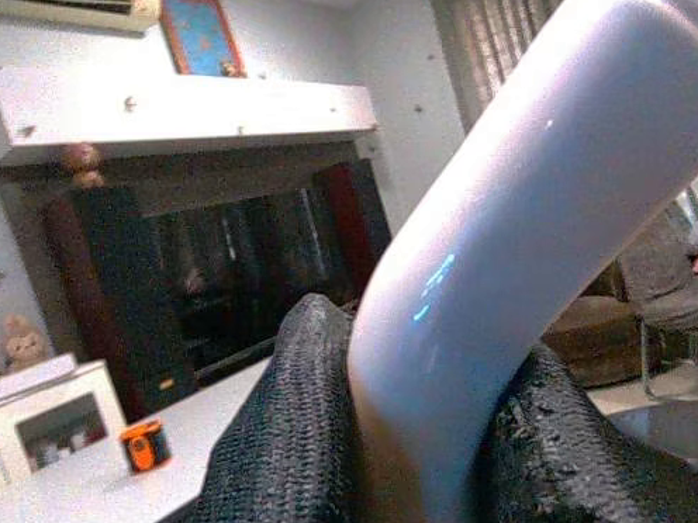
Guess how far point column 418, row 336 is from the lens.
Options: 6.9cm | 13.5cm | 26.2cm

6.9cm

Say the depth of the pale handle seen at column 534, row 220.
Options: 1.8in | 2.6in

2.6in

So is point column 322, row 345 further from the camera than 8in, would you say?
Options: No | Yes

No

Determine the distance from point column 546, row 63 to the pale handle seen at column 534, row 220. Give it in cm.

1.9cm

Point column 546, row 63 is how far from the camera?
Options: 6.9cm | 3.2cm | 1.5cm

6.9cm

